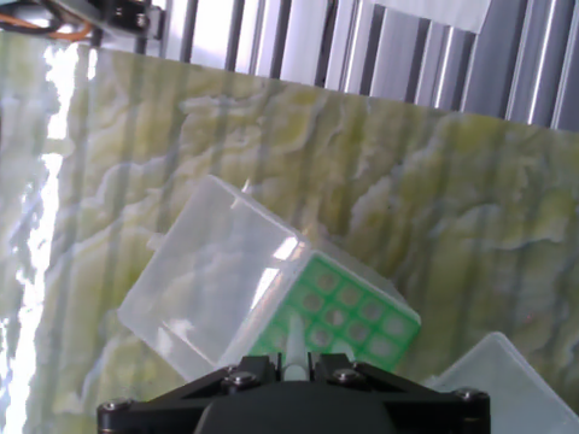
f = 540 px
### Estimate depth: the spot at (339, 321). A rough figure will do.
35 centimetres

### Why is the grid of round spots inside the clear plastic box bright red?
It's green, not red.

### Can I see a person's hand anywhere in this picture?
No, there is no person's hand in view.

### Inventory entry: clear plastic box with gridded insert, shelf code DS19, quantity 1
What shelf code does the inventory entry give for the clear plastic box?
The shelf code given is DS19.

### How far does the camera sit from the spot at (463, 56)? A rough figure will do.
46 centimetres

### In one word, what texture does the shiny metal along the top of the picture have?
Ridged

